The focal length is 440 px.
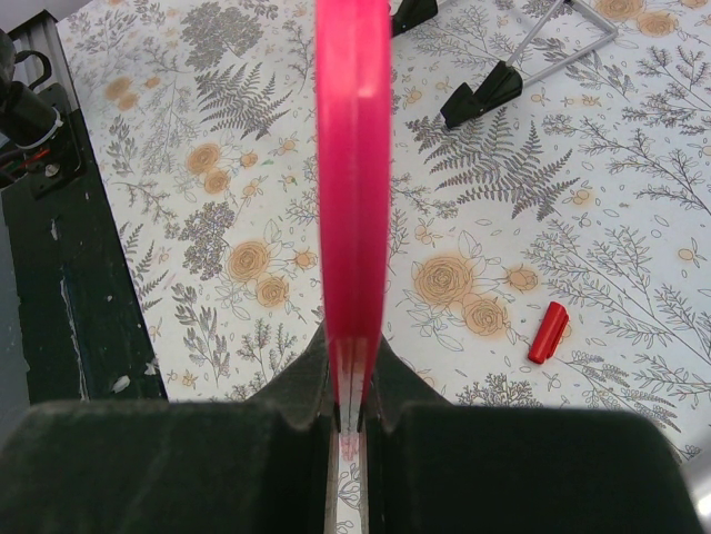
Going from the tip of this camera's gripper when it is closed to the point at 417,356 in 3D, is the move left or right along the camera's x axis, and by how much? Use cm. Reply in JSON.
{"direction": "right", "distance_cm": 4.5}

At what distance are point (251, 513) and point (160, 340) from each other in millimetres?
381

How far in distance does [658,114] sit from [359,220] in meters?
0.388

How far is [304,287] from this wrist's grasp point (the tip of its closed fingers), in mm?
213

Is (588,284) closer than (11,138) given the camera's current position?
Yes

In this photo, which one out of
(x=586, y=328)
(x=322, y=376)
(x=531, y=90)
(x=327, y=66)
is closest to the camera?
(x=327, y=66)

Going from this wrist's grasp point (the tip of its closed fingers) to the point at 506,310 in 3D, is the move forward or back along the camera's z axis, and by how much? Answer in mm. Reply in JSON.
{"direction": "forward", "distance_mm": 158}

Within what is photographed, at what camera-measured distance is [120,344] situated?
385mm

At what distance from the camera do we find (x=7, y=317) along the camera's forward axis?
1.431 ft

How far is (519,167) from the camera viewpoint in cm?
35.3

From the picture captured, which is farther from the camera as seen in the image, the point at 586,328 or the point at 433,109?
the point at 433,109

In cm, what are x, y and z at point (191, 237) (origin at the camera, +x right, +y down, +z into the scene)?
(-15.6, -3.3, 41.5)

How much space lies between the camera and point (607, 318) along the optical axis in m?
0.287

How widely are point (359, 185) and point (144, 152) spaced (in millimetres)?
509

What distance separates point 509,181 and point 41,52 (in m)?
0.693

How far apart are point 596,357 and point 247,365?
0.249 meters

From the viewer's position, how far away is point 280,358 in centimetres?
33.7

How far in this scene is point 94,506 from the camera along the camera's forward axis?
0.030 m

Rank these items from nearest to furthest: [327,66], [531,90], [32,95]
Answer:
[327,66], [531,90], [32,95]

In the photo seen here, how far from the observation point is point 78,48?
0.632 metres

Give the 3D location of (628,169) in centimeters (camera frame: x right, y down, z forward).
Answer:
(20.6, -7.8, 32.7)

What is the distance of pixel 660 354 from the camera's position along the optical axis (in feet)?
0.886

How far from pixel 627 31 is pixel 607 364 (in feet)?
0.993

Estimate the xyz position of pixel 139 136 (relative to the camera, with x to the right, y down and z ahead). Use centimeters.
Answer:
(-25.2, -15.8, 50.3)

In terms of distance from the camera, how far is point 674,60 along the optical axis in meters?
0.357

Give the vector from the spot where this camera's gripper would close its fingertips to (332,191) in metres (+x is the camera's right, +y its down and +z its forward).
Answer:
(-0.002, -0.029, -0.093)

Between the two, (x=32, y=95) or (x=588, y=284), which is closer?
(x=588, y=284)
